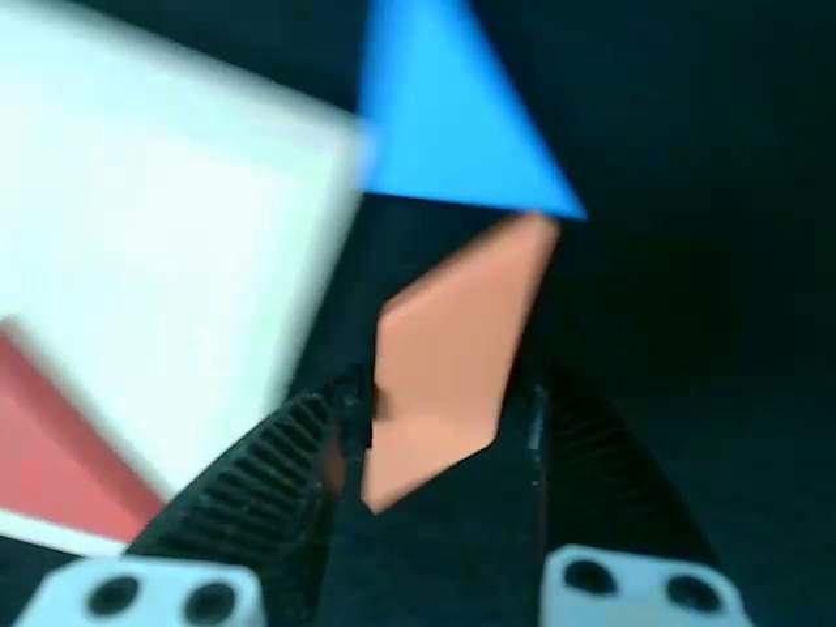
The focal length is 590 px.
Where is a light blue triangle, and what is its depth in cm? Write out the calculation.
Pixel: (457, 136)
Endpoints: (466, 201), (487, 40)
Span in the image = sqrt((487 - 466)^2 + (201 - 40)^2) = 162 px
Real span: about 2.6 cm
Depth = focal length * real span / span in the image = 590 * 2.6 / 162 = 9.5 cm
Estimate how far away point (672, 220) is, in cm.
10.5
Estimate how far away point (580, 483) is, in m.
0.092
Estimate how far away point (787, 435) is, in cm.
12.9
